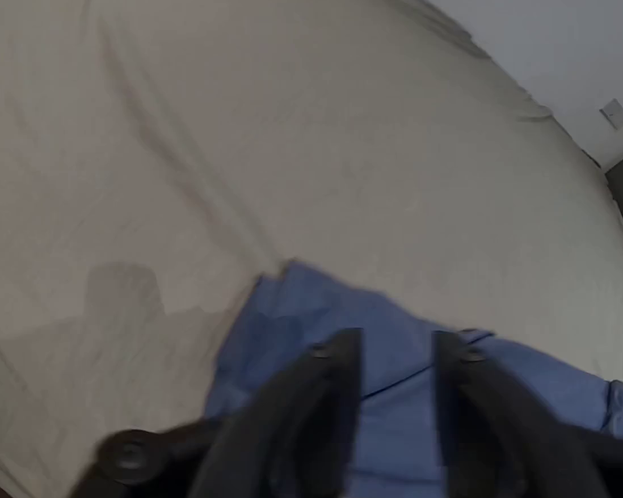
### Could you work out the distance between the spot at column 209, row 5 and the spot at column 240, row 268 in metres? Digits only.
0.381

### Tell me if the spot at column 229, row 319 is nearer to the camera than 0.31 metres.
Yes

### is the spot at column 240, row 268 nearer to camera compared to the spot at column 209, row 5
Yes

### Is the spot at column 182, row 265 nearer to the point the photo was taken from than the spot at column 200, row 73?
Yes

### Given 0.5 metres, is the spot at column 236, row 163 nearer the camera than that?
Yes

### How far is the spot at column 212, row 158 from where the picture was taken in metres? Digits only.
0.274

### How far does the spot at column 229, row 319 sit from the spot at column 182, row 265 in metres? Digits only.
0.049

